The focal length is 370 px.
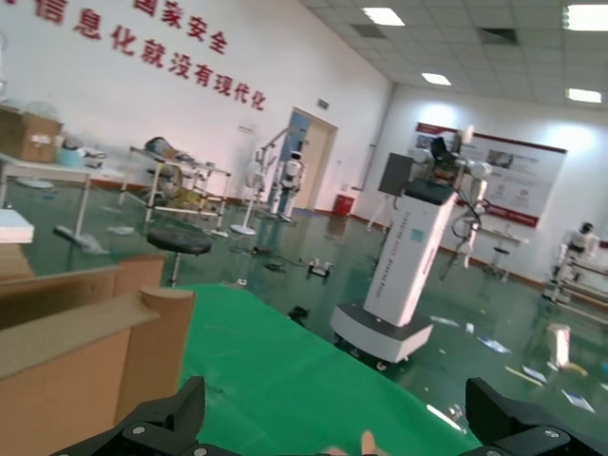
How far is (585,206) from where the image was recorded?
232.27 inches

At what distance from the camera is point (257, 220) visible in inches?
221.08

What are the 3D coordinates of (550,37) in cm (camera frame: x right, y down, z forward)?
(283.9, -224.0, 427.2)

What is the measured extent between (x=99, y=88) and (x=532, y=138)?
21.583 feet

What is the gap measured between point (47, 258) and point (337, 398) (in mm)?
2590

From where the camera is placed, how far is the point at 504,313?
441.6 cm

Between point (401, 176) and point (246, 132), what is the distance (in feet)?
10.03

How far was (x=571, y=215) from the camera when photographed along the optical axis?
19.627 ft

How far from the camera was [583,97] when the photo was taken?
5.57 metres

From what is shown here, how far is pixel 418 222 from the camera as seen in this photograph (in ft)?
7.80

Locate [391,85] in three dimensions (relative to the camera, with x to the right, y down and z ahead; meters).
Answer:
(1.734, -2.936, 7.493)

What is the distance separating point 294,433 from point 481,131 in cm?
722.0

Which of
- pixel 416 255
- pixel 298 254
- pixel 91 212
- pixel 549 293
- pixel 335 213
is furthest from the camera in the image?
pixel 335 213

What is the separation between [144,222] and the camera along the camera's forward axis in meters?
3.95

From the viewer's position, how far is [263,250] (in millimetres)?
4198

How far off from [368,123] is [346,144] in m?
0.71

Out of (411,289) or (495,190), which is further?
(495,190)

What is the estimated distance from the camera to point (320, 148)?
6.84 m

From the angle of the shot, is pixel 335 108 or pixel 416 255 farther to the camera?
pixel 335 108

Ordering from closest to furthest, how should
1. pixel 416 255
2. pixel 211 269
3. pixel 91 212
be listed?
pixel 416 255
pixel 211 269
pixel 91 212

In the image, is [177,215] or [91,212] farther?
[177,215]

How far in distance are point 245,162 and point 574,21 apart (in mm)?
4362

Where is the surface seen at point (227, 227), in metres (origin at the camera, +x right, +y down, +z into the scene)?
(-1.001, -0.035, 4.757)
